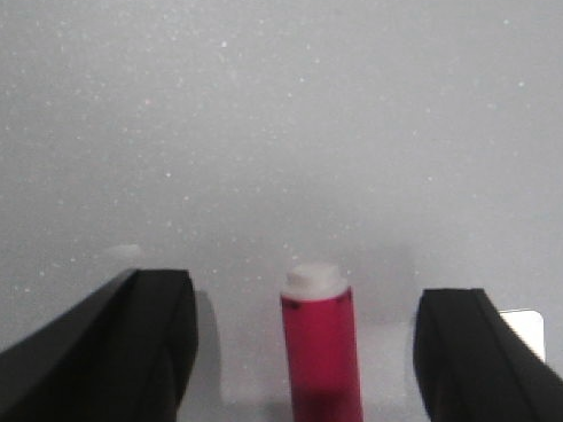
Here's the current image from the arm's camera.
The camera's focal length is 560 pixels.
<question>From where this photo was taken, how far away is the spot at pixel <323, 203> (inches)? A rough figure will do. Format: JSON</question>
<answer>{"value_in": 5}</answer>
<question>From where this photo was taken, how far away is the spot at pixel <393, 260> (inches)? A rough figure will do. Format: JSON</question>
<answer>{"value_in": 5}</answer>
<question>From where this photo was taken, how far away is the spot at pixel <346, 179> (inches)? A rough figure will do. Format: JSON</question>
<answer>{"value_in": 5}</answer>
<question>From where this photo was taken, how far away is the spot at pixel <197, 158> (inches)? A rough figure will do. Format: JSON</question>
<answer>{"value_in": 5}</answer>
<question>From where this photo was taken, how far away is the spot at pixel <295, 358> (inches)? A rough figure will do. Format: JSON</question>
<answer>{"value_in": 5}</answer>
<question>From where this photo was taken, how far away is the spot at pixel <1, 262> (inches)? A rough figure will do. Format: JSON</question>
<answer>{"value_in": 5}</answer>
